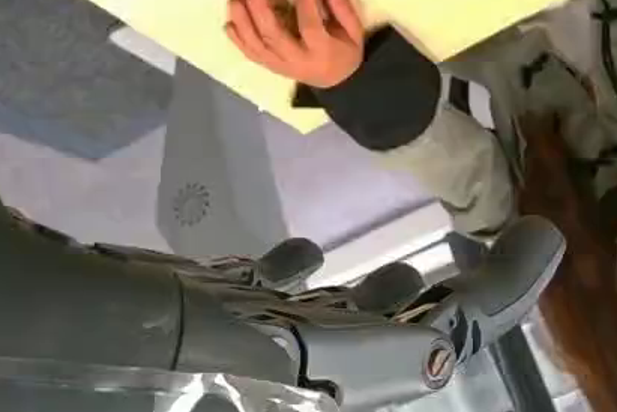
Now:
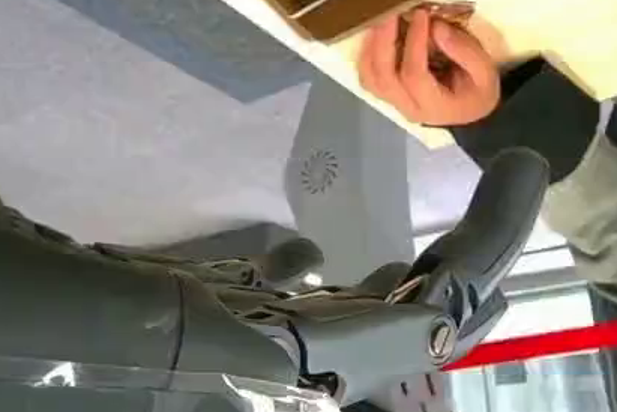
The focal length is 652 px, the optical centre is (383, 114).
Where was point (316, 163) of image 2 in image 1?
[186, 196]
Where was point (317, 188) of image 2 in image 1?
[192, 220]
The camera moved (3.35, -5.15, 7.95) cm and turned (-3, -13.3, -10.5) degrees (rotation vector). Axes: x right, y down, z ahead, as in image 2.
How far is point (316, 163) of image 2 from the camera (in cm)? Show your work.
Same point in image 1: (186, 196)
Lens distortion: small
Without the rotation = (186, 196) rotated by (3, 13.3, 10.5) degrees = (335, 137)
Shift in y = 137 - 163 = -26 px
Pixels from centre = 137 - 114 = 23 px
Depth = (focal length * move down - pixels from centre * move ahead) / shift = (652 * (-5.15) - 23 * 7.95) / (-26) = (-3357.8 - 182.85) / (-26) = -3540.65 / (-26) = 136.2 cm
